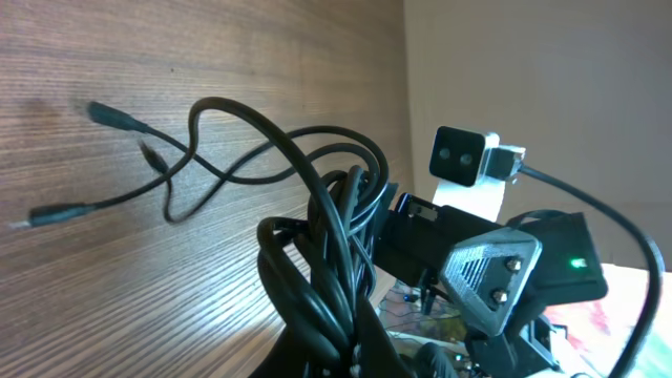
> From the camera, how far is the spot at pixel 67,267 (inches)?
It's roughly 9.1 in from the lens.
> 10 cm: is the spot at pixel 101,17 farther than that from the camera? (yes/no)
yes
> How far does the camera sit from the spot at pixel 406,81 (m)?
Around 0.846 m.
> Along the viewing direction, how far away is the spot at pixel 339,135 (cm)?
Depth: 55.6 cm.
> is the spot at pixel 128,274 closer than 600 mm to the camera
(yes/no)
yes
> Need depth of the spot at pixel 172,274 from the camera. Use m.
That's 0.301 m.
